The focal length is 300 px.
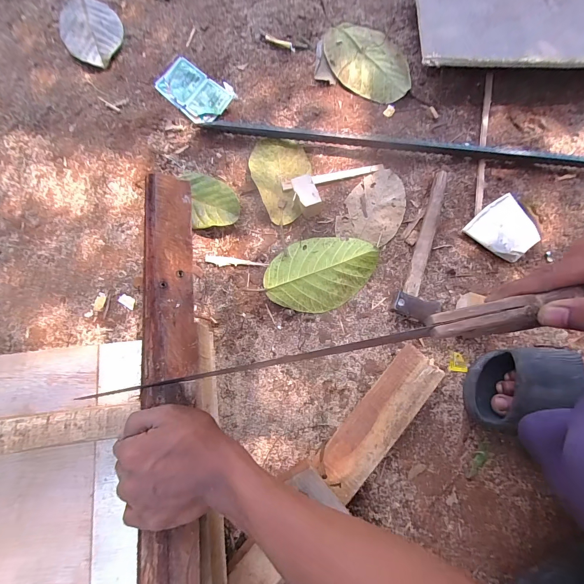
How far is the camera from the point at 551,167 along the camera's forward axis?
1.741ft

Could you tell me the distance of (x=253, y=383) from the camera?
454 millimetres

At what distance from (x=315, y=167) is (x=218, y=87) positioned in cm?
23.6

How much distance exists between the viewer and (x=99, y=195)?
0.523 metres

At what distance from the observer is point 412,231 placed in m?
0.508

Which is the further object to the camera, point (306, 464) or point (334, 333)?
point (334, 333)

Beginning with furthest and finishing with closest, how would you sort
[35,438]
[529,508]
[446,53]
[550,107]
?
[550,107], [446,53], [529,508], [35,438]

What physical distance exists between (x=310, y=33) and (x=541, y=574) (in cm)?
95.9

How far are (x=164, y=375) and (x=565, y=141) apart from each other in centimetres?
77.4

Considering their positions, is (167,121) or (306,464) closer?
(306,464)

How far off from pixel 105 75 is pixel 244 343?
1.951 feet

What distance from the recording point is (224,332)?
47.3cm

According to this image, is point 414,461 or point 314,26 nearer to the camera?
point 414,461

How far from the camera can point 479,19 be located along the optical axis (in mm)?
565

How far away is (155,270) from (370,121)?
47.9cm

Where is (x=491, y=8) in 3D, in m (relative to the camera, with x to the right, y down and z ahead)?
(0.377, -0.536, 0.569)

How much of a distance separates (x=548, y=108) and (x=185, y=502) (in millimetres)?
855

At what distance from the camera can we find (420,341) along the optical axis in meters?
0.467

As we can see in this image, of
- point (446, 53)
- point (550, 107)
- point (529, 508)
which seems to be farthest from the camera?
point (550, 107)

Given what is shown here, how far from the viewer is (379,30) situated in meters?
0.621

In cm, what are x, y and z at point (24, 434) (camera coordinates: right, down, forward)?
(-30.1, 16.1, 33.9)

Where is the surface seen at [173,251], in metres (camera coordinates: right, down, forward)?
(-0.142, -0.049, 0.359)

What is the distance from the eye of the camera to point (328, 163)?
54.7 cm
